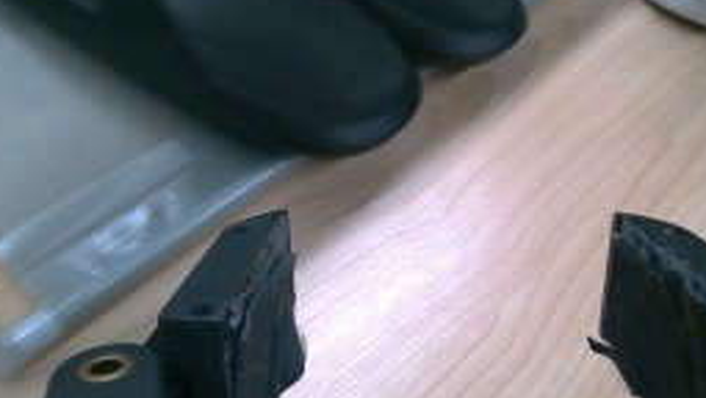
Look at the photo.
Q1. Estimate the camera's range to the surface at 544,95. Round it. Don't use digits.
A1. Thirty-three centimetres

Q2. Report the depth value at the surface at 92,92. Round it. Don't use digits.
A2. Twenty-eight centimetres

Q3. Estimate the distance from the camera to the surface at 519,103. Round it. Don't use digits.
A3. Thirty-two centimetres

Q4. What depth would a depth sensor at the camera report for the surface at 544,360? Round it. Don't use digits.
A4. Twenty-four centimetres

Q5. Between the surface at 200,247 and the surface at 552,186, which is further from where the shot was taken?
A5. The surface at 552,186

